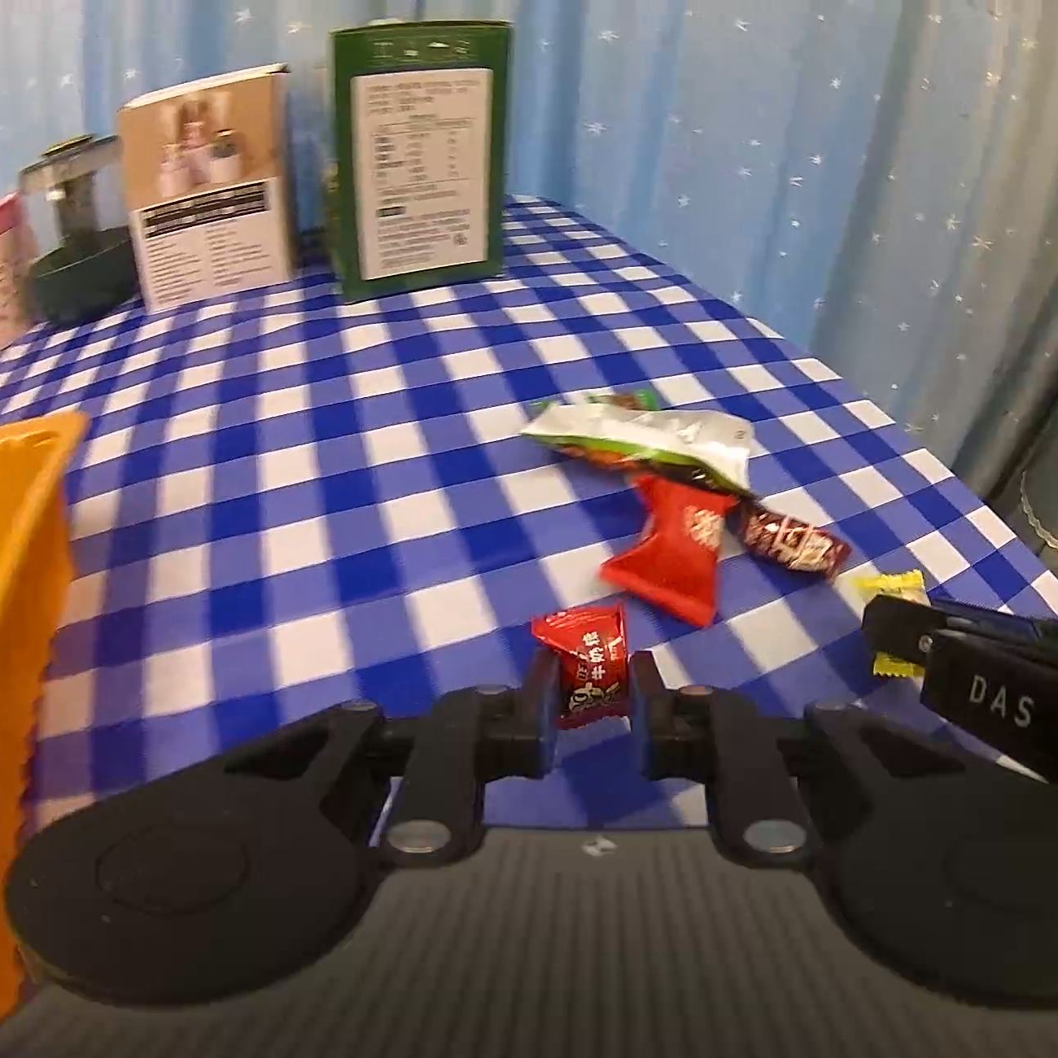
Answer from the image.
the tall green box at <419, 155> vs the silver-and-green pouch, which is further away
tall green box

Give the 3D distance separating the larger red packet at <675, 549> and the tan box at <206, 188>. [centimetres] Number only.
44.7

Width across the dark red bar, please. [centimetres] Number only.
2.2

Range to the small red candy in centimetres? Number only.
14.7

